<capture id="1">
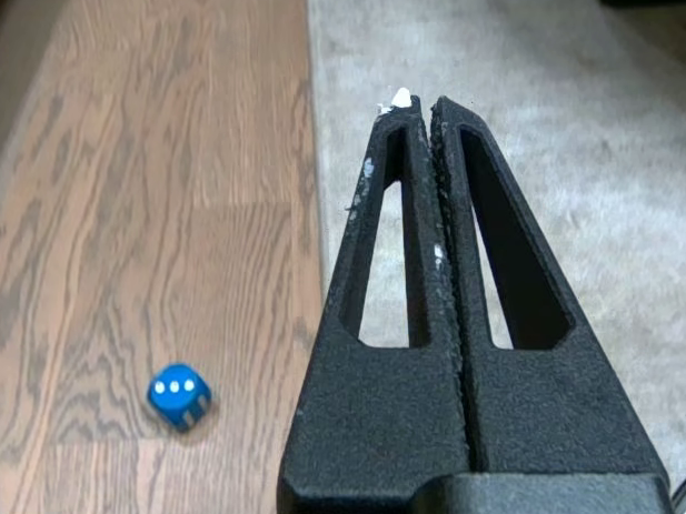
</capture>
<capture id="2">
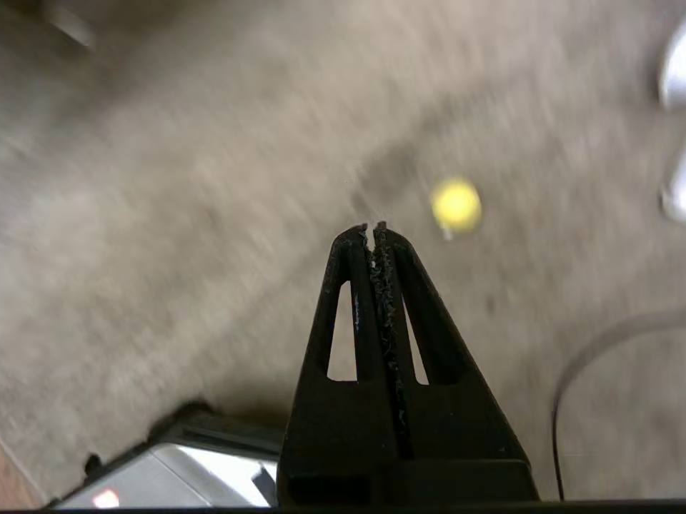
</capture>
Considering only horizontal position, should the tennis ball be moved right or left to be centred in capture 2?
left
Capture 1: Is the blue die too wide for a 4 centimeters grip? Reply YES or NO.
YES
